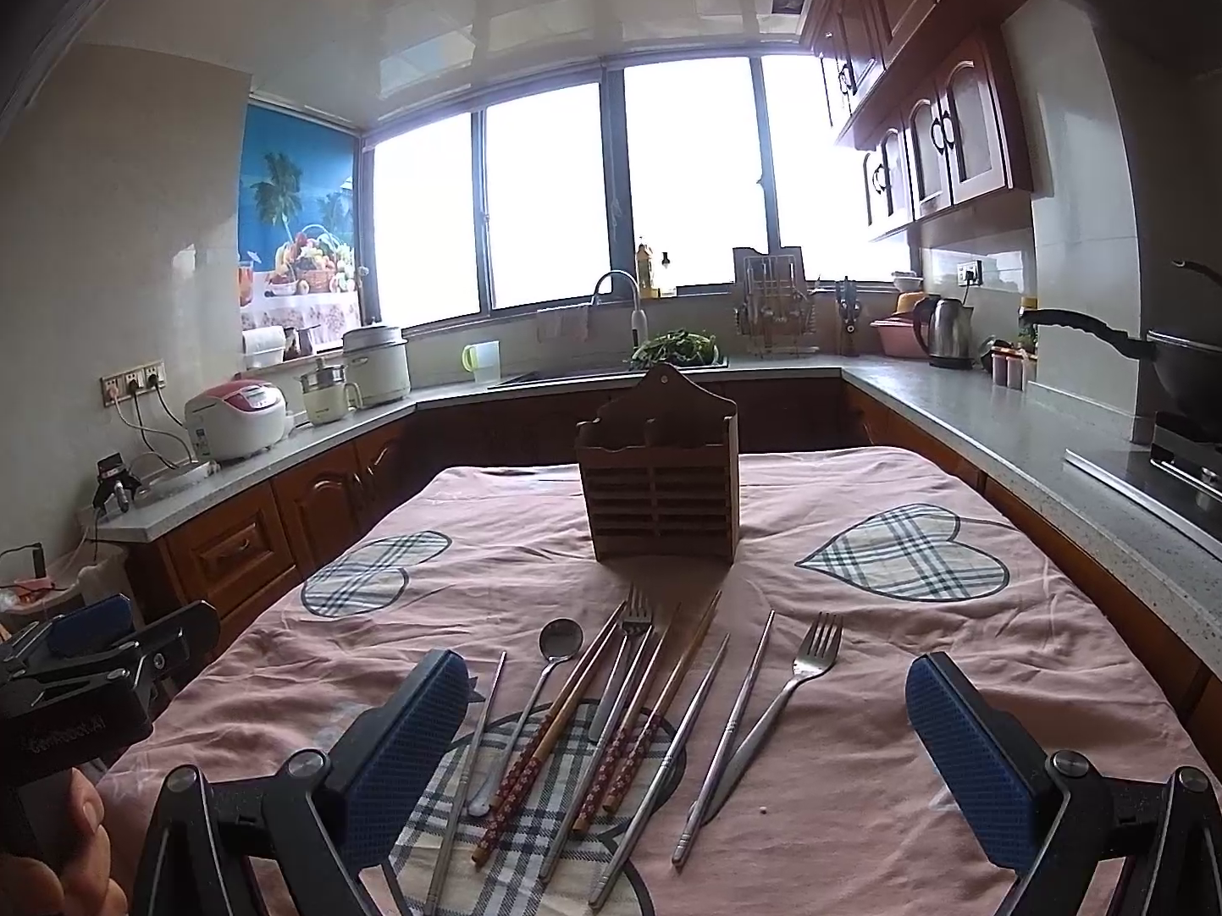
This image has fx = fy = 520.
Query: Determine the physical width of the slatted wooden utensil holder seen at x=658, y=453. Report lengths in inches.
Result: 6 in
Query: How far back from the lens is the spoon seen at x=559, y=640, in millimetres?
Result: 381 mm
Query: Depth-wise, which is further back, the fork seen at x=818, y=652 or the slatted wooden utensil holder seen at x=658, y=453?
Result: the slatted wooden utensil holder
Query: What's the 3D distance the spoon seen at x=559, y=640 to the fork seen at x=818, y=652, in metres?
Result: 0.19 m
